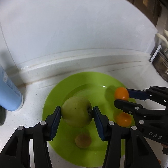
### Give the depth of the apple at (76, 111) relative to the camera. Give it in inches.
The depth is 3.7in.

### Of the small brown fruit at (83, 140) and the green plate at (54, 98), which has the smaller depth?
The small brown fruit is closer to the camera.

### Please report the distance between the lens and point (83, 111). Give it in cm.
It's 9.6cm away.

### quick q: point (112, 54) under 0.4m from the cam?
Yes.

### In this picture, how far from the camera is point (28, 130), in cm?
Around 5.8cm.

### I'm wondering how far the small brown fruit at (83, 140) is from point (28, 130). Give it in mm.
Roughly 88mm in a straight line.

